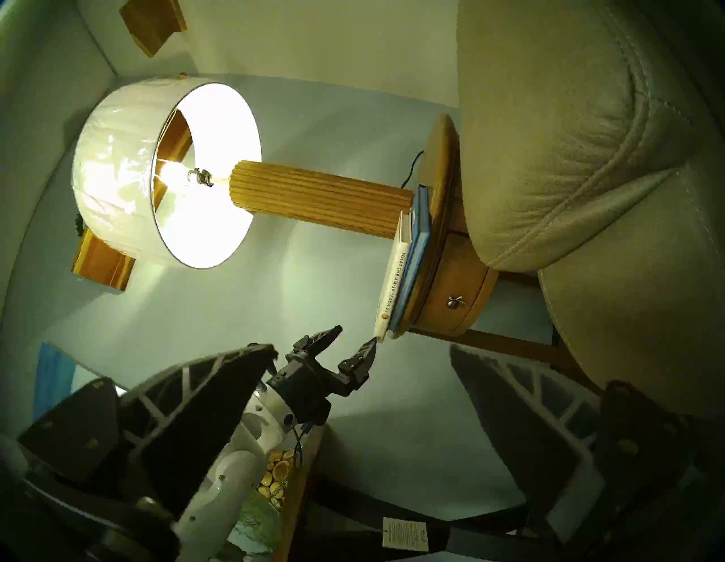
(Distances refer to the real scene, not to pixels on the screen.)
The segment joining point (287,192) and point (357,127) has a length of 736 millimeters.
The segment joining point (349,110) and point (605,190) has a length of 1293 millimeters.
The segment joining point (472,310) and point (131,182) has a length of 647 millimeters.
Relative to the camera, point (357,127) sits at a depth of 1157 millimeters.
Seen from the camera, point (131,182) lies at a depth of 443 millimeters.
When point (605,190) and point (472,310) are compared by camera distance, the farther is point (472,310).
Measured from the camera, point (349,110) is 1187 millimeters away.
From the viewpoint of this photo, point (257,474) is 307 millimeters away.
